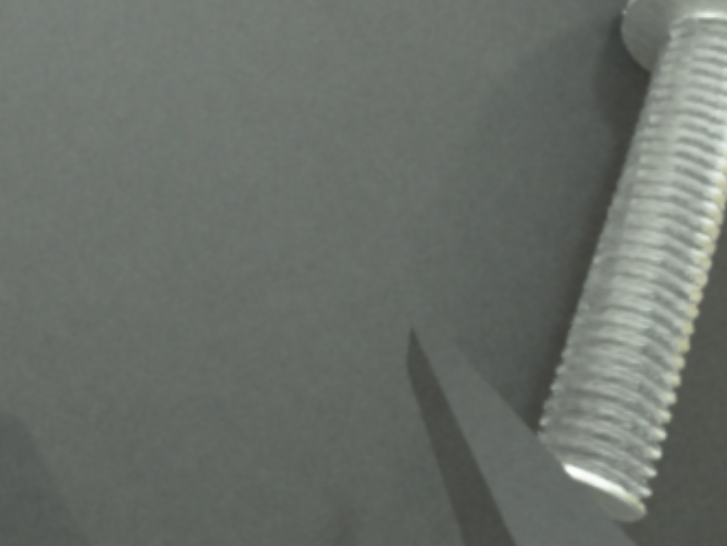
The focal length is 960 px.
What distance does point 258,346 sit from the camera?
178 millimetres

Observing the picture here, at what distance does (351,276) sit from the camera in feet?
0.620

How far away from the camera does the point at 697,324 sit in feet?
0.719

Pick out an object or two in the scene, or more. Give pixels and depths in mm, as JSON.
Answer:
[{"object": "bolt", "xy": [677, 186], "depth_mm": 190}]

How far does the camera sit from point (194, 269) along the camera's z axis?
0.579 ft

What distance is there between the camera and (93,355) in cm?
16.6

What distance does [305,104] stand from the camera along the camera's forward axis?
19.3 centimetres
